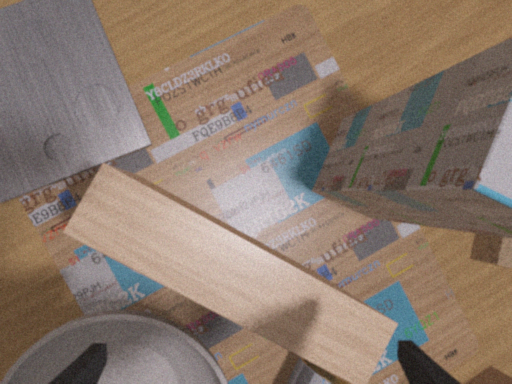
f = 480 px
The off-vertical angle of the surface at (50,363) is 39 degrees.
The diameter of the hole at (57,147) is 0.02 metres.
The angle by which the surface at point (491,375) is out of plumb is 0 degrees.
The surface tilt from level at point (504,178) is 0 degrees.
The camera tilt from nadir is 8 degrees.
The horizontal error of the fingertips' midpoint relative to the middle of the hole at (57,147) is 0.15 metres.
